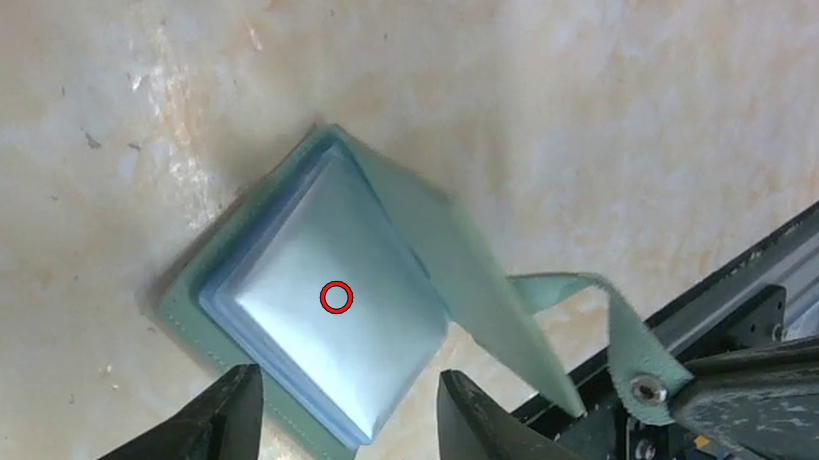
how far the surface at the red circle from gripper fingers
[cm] 7cm
